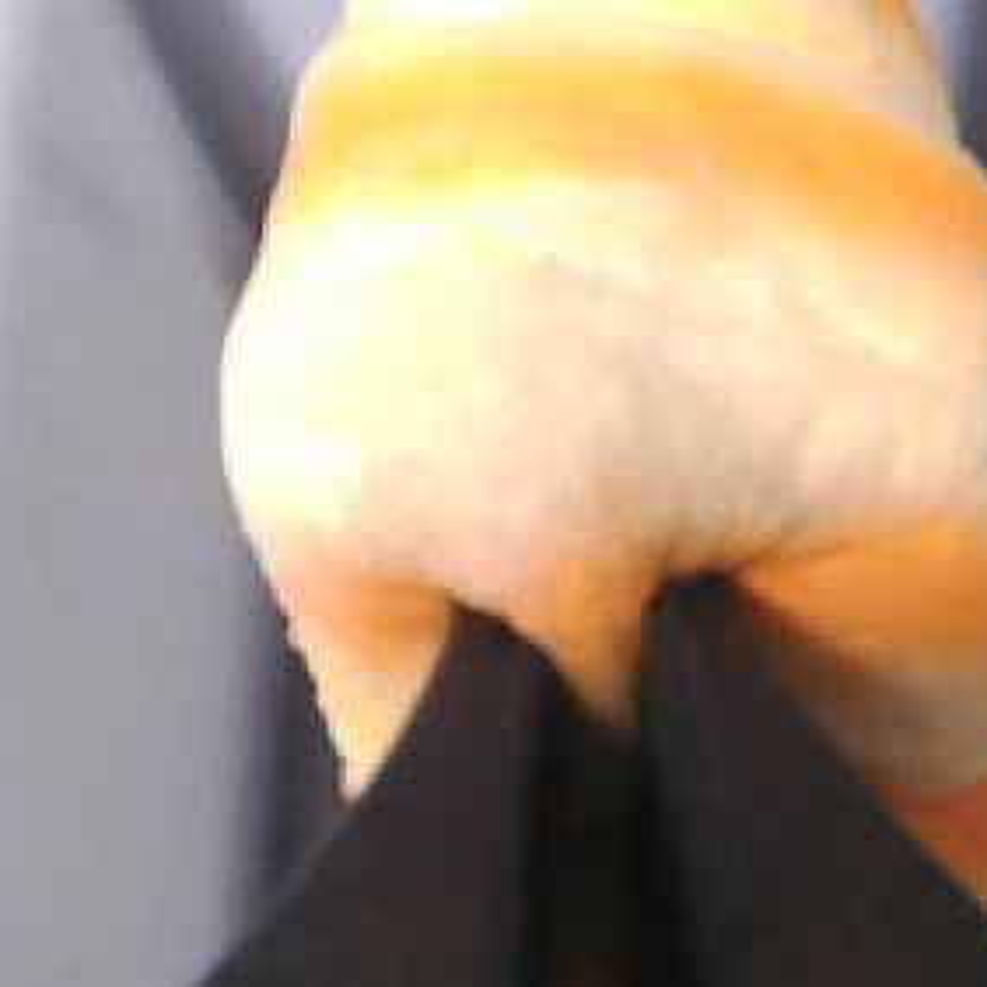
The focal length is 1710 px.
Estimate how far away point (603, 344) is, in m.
0.105
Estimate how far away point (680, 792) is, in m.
0.086
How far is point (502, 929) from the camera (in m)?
0.073
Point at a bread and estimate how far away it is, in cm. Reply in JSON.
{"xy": [642, 288], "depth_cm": 10.8}
